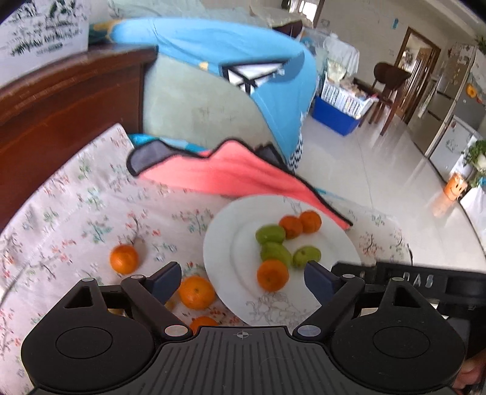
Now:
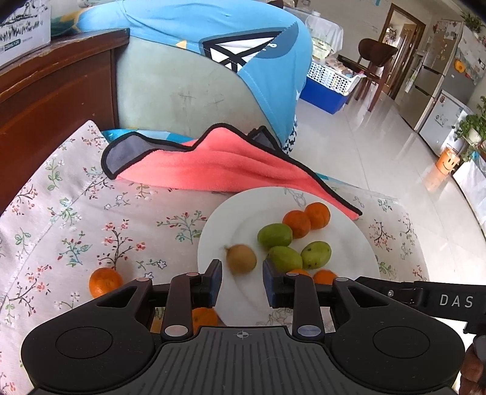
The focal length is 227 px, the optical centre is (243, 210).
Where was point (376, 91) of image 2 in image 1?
[389, 115]
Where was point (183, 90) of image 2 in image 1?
[202, 105]
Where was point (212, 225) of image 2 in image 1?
[218, 222]
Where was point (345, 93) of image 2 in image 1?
[358, 116]
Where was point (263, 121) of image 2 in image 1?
[270, 138]
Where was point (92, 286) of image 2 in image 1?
[113, 257]
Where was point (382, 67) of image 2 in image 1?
[395, 91]
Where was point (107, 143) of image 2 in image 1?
[132, 145]
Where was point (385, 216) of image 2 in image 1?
[376, 230]
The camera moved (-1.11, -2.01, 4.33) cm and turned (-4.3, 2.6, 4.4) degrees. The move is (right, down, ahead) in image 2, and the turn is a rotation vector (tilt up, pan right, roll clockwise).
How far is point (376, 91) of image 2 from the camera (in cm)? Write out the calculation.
Same point in image 1: (389, 115)
Lens distortion: too large to triangulate
Depth by eye ~ 183.3 cm
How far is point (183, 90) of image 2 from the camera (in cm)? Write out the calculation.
Same point in image 1: (202, 105)
Lens distortion: too large to triangulate
Depth by eye ~ 31.4 cm
